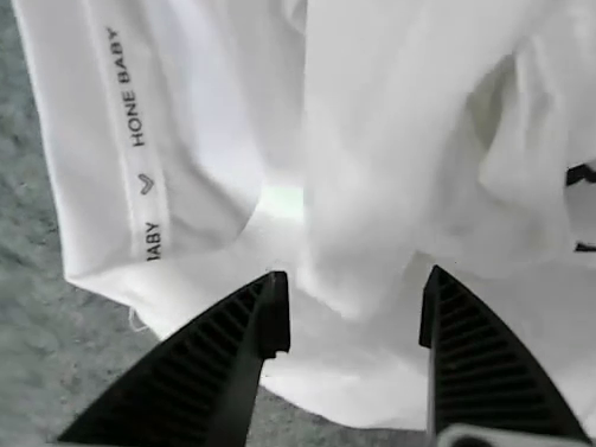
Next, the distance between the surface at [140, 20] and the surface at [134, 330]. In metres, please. 0.101
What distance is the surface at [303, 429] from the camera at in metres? 0.202
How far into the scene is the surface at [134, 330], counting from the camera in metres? 0.184
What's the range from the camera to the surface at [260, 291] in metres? 0.127
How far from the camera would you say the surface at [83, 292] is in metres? 0.179
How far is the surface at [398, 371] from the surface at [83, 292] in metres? 0.104
